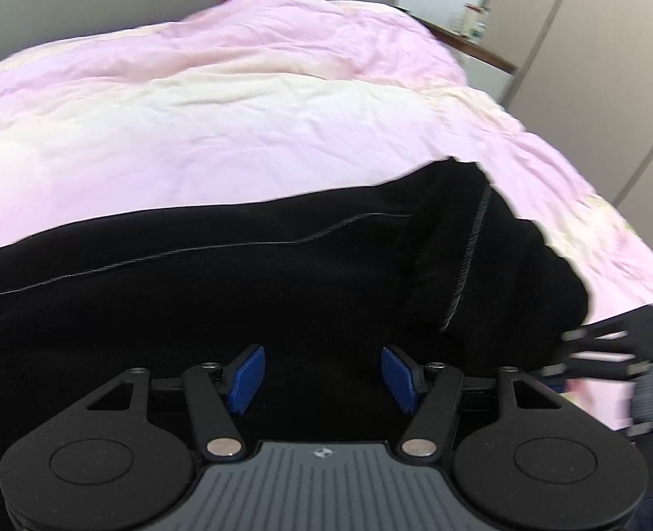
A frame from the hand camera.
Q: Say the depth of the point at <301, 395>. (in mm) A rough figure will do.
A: 159 mm
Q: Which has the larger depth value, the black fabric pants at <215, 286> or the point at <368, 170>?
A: the point at <368, 170>
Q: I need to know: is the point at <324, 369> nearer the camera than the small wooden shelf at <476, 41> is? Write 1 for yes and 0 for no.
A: 1
